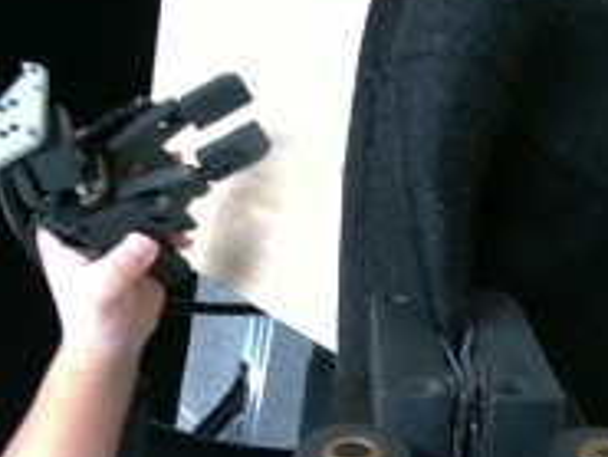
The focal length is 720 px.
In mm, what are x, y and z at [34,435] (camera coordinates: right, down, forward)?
(-181, 141, 492)

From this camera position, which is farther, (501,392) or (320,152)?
(320,152)

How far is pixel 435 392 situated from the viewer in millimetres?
79

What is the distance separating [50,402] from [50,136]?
0.605 feet

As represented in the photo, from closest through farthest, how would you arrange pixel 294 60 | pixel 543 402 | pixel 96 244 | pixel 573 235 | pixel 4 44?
1. pixel 543 402
2. pixel 573 235
3. pixel 96 244
4. pixel 294 60
5. pixel 4 44

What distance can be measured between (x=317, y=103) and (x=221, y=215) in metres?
0.136

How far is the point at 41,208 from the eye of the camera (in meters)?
0.419

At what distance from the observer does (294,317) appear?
47.4 cm

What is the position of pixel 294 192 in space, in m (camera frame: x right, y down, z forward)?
(-0.005, -0.023, 0.472)

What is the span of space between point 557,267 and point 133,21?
4.024 feet

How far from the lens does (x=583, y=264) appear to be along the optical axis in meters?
0.121

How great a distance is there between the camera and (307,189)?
460mm

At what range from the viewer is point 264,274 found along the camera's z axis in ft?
1.647

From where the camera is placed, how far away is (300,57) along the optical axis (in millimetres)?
469

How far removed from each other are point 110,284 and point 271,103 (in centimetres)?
16.2

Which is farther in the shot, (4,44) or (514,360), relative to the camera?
(4,44)

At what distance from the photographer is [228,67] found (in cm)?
54.3

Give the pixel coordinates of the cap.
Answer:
[599,146]
